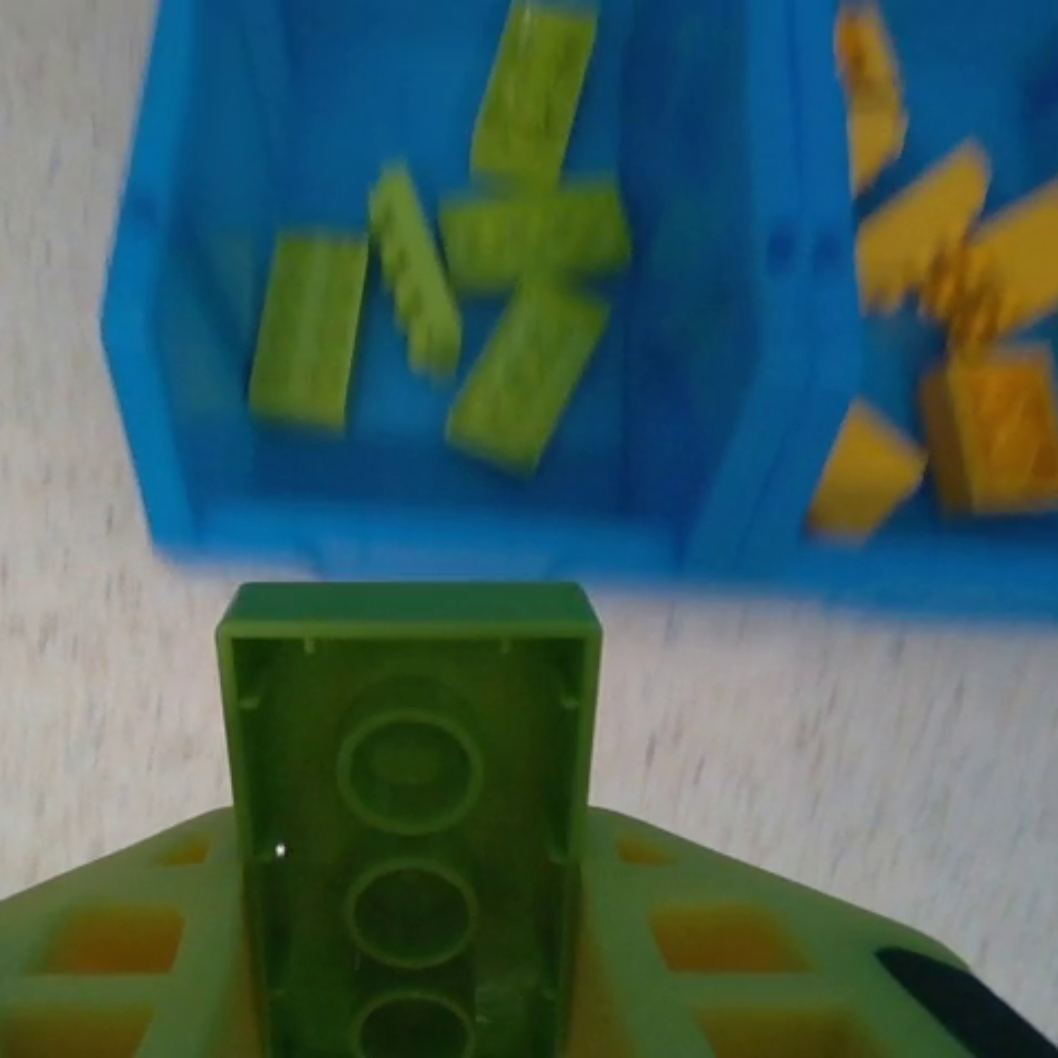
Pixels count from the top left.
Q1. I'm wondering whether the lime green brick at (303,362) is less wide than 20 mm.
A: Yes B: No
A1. B

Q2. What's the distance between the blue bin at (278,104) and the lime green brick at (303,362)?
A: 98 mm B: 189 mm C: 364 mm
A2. A

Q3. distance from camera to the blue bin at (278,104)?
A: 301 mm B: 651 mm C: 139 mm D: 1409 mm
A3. A

